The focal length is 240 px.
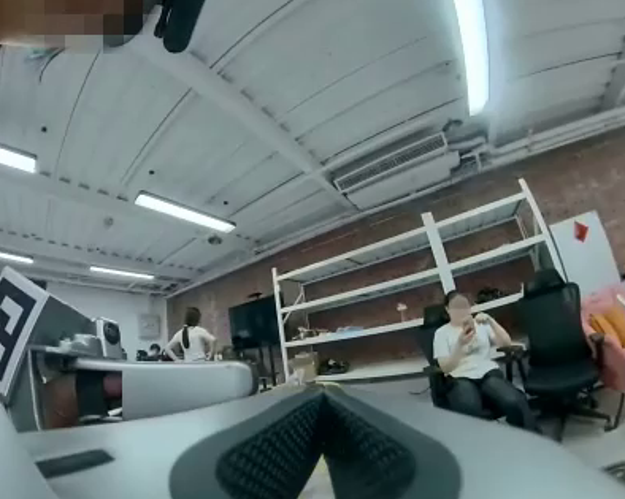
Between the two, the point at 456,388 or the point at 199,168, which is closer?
the point at 456,388

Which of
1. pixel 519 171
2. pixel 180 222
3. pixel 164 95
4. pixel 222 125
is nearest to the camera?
pixel 164 95

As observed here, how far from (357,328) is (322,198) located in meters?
1.617

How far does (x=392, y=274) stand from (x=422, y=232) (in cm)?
73.4

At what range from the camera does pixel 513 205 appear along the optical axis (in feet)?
5.526

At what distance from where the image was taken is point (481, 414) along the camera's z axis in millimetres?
895

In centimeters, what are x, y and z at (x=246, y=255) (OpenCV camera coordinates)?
(-109.6, 10.2, 392.7)

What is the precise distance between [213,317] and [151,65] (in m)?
3.953

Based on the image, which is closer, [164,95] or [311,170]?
[164,95]

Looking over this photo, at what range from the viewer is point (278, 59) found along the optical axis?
52.36 inches

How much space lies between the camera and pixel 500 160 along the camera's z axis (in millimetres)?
2038

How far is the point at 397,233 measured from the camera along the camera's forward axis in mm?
2670

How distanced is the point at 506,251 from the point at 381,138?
144.3 centimetres

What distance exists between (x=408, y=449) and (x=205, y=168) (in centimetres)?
250.5

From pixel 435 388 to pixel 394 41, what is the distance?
88.22 inches

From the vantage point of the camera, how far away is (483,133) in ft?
6.563

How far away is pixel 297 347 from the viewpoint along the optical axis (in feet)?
8.945

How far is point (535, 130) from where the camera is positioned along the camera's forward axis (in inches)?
75.77

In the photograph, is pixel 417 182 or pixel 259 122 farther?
pixel 417 182

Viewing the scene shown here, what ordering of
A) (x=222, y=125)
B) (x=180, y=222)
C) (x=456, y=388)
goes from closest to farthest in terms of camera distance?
1. (x=456, y=388)
2. (x=222, y=125)
3. (x=180, y=222)

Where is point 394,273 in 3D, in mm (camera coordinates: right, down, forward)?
(911, 264, 2567)

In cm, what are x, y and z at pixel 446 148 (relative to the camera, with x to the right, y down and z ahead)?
(124.2, -96.6, 196.5)

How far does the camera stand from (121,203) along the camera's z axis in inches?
89.01
